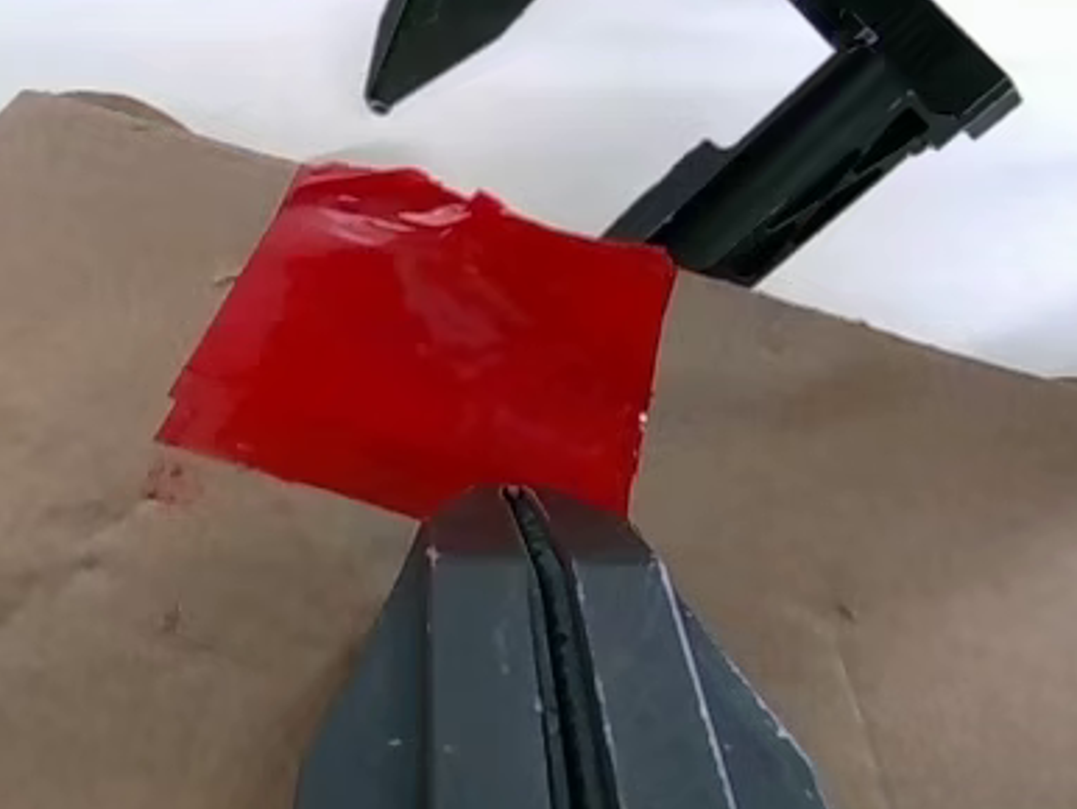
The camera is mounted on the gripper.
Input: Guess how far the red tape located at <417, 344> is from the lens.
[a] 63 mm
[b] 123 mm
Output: b
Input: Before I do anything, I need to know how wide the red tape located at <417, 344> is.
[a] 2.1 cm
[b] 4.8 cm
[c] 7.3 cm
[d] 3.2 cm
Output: b
